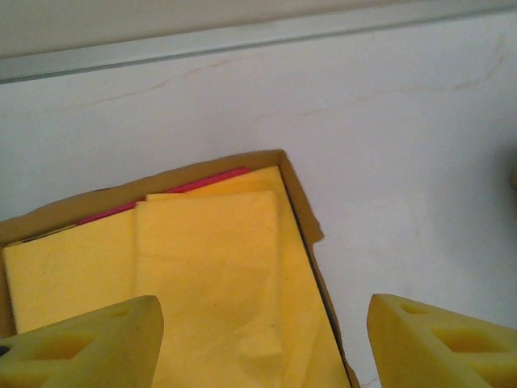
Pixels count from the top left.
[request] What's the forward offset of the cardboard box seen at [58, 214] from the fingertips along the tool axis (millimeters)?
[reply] 109 millimeters
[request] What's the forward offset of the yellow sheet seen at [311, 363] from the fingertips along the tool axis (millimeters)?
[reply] 68 millimeters
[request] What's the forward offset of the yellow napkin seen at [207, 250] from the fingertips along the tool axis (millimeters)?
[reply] 112 millimeters
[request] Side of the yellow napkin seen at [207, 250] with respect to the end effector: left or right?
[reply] left
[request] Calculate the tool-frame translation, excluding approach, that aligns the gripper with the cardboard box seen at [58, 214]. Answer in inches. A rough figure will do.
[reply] left by 5 inches, then down by 1 inch
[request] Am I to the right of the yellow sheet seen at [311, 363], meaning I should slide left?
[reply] no
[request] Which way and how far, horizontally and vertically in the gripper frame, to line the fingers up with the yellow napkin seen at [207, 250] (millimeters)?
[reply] left by 38 millimeters, then down by 59 millimeters
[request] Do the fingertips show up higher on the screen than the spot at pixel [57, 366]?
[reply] yes
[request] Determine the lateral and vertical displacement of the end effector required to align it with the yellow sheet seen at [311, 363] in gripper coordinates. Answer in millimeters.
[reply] right by 32 millimeters, then down by 115 millimeters
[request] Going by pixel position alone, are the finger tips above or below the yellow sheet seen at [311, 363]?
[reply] above
